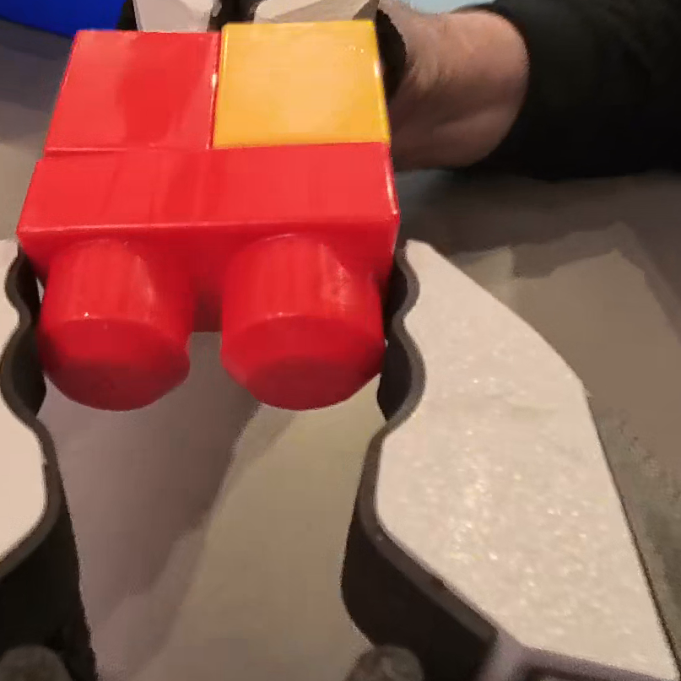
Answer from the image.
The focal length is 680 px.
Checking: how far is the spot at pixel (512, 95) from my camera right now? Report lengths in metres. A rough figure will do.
0.36 m
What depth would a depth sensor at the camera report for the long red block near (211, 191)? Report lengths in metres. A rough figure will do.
0.11 m
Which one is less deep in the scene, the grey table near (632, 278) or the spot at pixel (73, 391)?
The spot at pixel (73, 391)
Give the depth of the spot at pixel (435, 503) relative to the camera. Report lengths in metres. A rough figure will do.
0.08 m
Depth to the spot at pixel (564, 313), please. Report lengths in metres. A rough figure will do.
0.34 m
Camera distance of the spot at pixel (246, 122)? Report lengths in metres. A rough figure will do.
0.12 m
